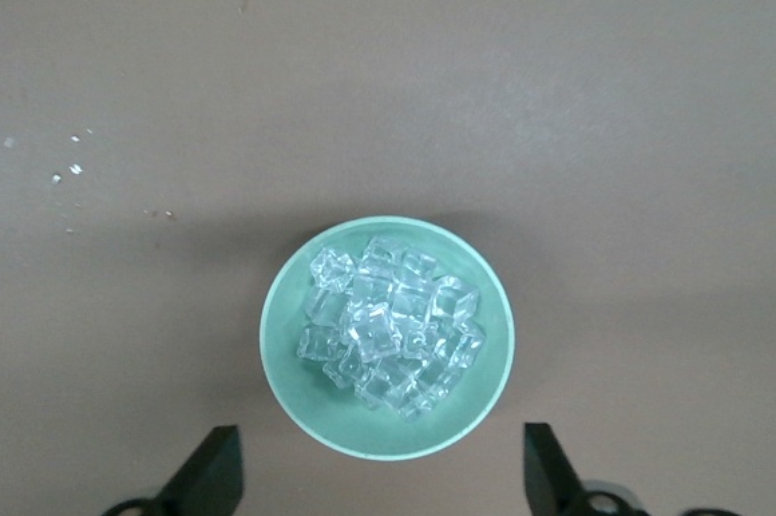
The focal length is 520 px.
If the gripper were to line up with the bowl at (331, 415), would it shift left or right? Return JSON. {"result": "left"}
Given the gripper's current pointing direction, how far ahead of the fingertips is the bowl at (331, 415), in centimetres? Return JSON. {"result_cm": 12.4}
